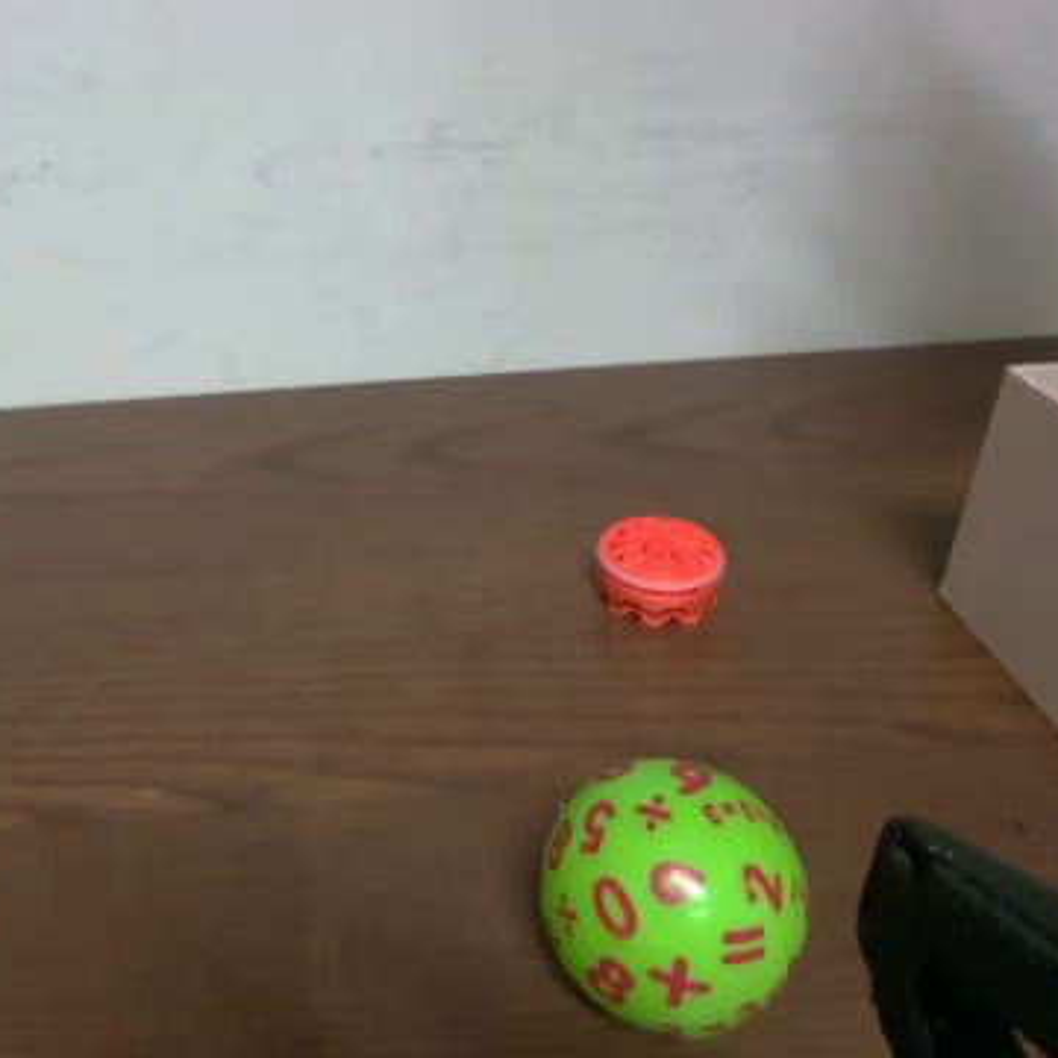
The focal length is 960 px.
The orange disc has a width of 4.8 centimetres.
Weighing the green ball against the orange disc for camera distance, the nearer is the green ball.
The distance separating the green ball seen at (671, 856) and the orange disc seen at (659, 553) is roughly 19.1 centimetres.
